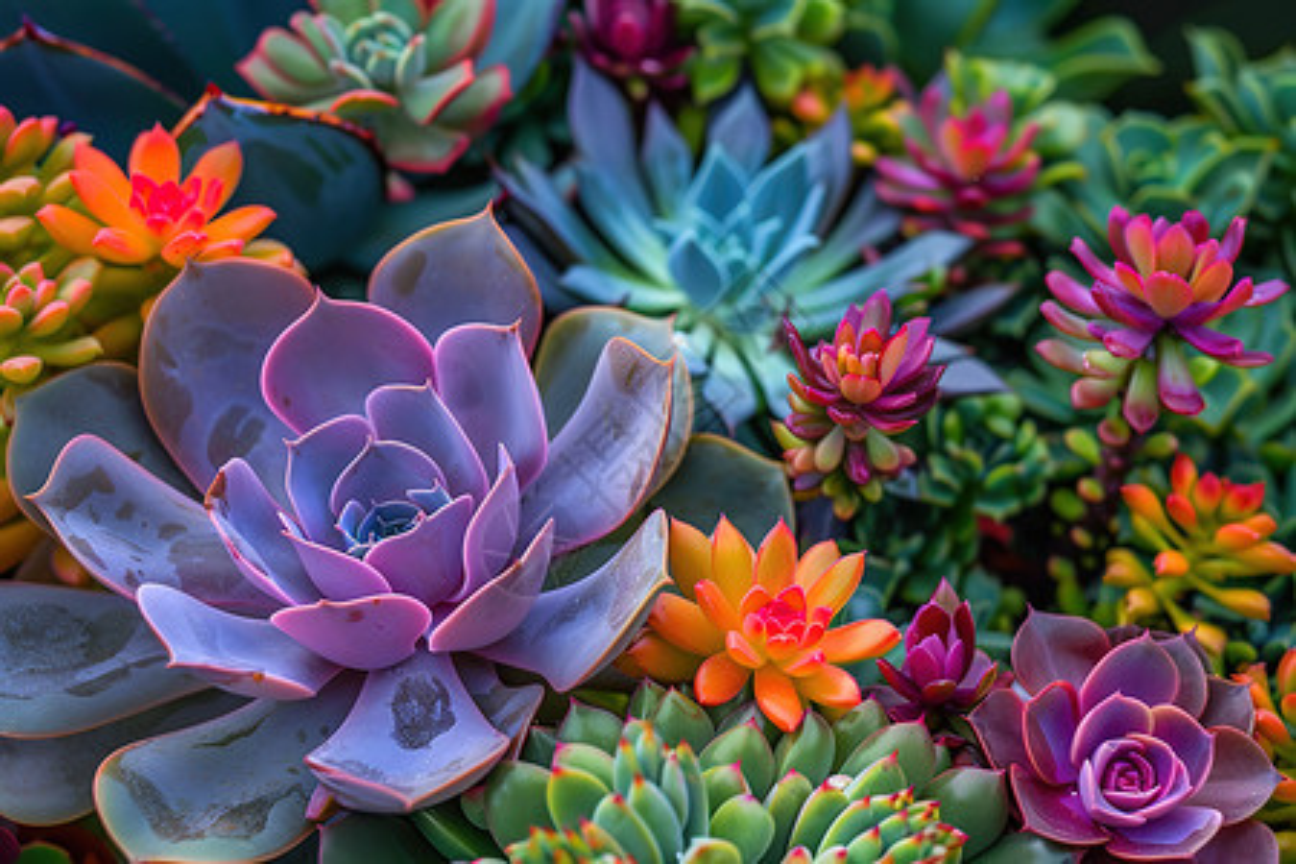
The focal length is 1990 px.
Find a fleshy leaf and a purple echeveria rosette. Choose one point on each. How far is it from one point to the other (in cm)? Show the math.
Fleshy leaf: pixel (139, 528), depth ≈ 45.8 cm
Purple echeveria rosette: pixel (370, 516), depth ≈ 45.7 cm
Offset in the image plane ≈ 5.3 cm
Depth offset = 45.8 − 45.7 = 0.1 cm
Straight-line distance = √(offset in the image plane² + depth offset²) = √(5.3² + 0.1²) = 5.3 cm
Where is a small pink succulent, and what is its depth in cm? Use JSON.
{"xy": [1150, 315], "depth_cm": 46.1}
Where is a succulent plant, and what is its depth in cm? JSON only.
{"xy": [718, 234], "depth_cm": 54.7}
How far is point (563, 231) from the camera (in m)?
0.531
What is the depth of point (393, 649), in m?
0.438
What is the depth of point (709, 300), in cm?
53.7
